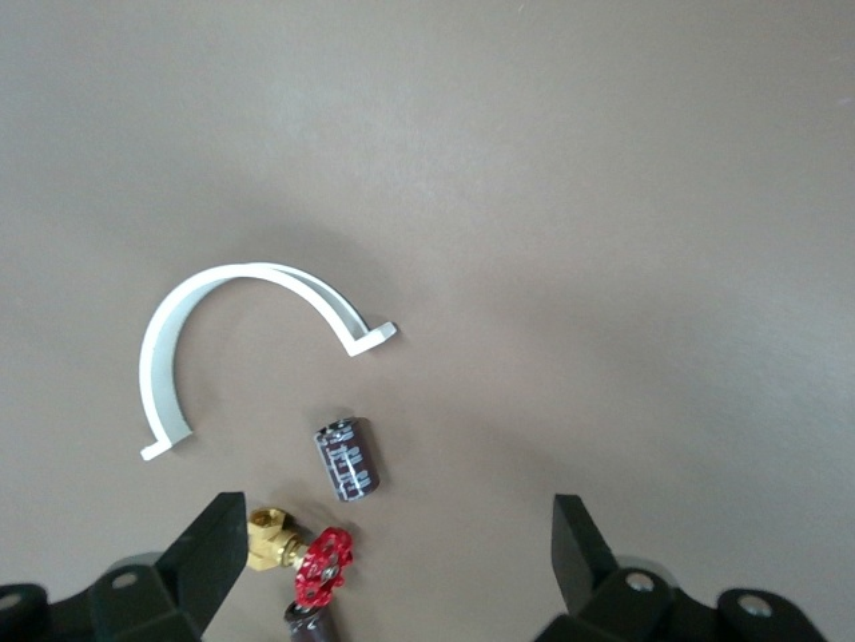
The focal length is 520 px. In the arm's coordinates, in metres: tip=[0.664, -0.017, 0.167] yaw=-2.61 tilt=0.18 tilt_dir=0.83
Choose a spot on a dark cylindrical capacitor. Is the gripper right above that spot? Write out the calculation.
Dark cylindrical capacitor: pixel (342, 447)
Where the gripper would land: (460, 386)
Gap right in the picture ≈ -0.073 m
Gap up in the picture ≈ -0.035 m
Picture right, in the arm's axes = (cos(yaw), sin(yaw)) = (cos(-2.61), sin(-2.61)) = (-0.862, -0.507)
Picture up, in the arm's axes = (-sin(yaw), cos(yaw)) = (0.507, -0.862)
Move = gap right × picture right + gap up × picture up = -0.073 × (-0.862, -0.507) + (-0.035) × (0.507, -0.862) = (0.045, 0.067) m
Goal = tip + move = (0.664, -0.017) + (0.045, 0.067) = (0.709, 0.050) m
Distance to move = √(0.045² + 0.067²) = 0.081 m
Lined up (within 0.02 m)? 0.081 ≥ 0.02, so no
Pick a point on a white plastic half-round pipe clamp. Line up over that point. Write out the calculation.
White plastic half-round pipe clamp: pixel (158, 393)
Where the gripper would land: (460, 386)
Gap right in the picture ≈ -0.205 m
Gap up in the picture ≈ -0.006 m
Picture right, in the arm's axes = (cos(yaw), sin(yaw)) = (cos(-2.61), sin(-2.61)) = (-0.862, -0.507)
Picture up, in the arm's axes = (-sin(yaw), cos(yaw)) = (0.507, -0.862)
Move = gap right × picture right + gap up × picture up = -0.205 × (-0.862, -0.507) + (-0.006) × (0.507, -0.862) = (0.174, 0.109) m
Goal = tip + move = (0.664, -0.017) + (0.174, 0.109) = (0.838, 0.092) m
Distance to move = √(0.174² + 0.109²) = 0.205 m
Lined up to begin with (within 0.02 m)? 0.205 ≥ 0.02, so no
